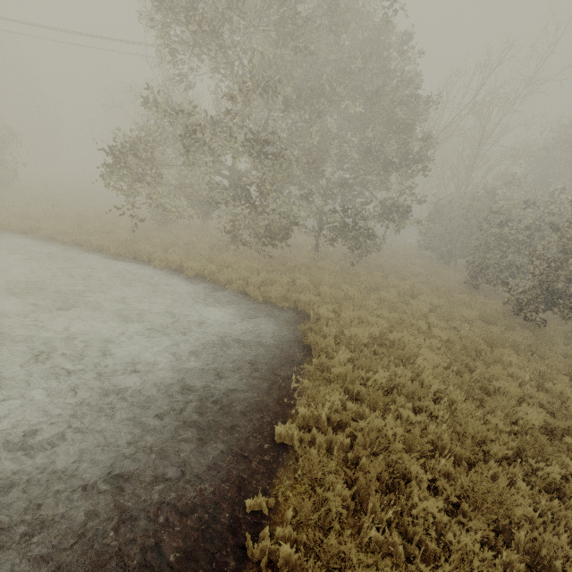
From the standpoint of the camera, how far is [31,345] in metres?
6.21

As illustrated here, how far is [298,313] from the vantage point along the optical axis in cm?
979

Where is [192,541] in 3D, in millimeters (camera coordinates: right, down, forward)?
(-1051, 2872, 3219)

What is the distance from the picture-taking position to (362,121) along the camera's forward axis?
44.0 ft

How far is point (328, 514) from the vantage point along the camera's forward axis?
348 centimetres

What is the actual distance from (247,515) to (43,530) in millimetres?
2222

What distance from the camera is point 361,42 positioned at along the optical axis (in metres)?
12.1

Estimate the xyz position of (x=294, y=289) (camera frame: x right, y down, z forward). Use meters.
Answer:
(0.33, 0.12, 11.03)

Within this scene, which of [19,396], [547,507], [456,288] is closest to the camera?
[547,507]

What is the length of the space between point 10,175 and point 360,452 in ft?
97.6

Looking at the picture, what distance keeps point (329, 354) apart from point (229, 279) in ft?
18.7

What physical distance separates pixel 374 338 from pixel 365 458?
4.57 metres

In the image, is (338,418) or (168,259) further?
(168,259)

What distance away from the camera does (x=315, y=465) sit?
13.1ft

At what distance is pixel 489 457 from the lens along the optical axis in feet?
16.1

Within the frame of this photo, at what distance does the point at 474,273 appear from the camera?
15195 mm

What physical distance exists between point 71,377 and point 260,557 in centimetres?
461

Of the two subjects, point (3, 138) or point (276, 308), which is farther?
point (3, 138)

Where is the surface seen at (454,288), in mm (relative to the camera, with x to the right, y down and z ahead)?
(9048, 120, 15359)

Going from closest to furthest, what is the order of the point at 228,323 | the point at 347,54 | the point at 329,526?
1. the point at 329,526
2. the point at 228,323
3. the point at 347,54

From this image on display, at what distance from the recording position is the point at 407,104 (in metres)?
12.2

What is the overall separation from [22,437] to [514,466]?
7.87 metres

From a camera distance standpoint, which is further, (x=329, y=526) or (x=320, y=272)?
(x=320, y=272)
